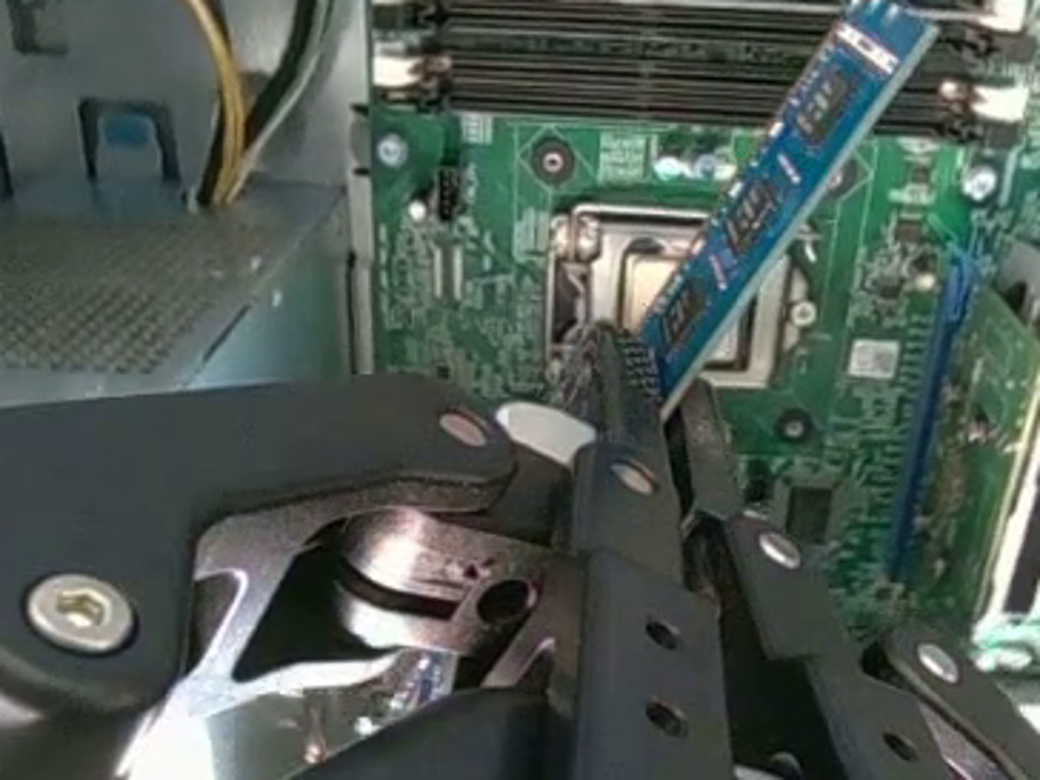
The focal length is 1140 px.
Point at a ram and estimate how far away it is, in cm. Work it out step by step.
Location: (781, 192)
Edge pixels: (658, 370), (900, 6)
Size in the image = √((900 − 658)² + (370 − 6)²) = 437 px
Actual size ≈ 5.7 cm
Distance = focal length × actual size ÷ size in the image = 1140 × 5.7 ÷ 437 = 14.9 cm
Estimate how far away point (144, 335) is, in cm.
22.3
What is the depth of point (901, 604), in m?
0.35
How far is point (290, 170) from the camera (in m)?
0.32
